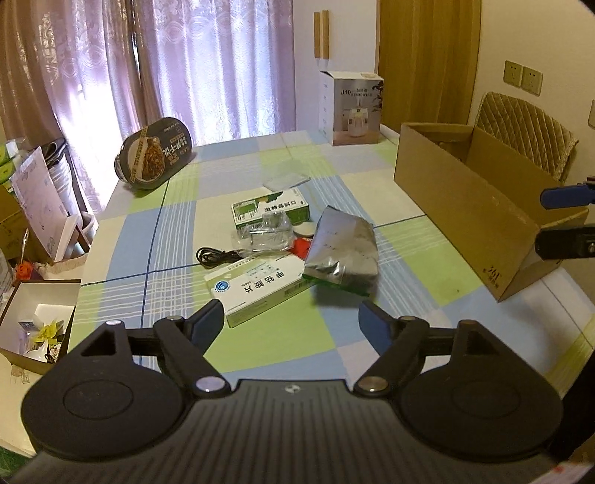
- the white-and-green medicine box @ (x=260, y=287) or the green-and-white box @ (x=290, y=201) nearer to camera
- The white-and-green medicine box, I think.
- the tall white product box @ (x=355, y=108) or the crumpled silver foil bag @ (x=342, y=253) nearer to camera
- The crumpled silver foil bag, I think.
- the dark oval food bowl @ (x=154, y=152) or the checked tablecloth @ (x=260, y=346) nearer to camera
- The checked tablecloth, I think.
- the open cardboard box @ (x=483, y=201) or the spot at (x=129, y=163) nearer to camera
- The open cardboard box @ (x=483, y=201), I think.
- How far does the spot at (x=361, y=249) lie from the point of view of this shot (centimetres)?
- Close to 31.6 centimetres.
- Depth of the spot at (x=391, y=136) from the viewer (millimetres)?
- 742 millimetres or so.
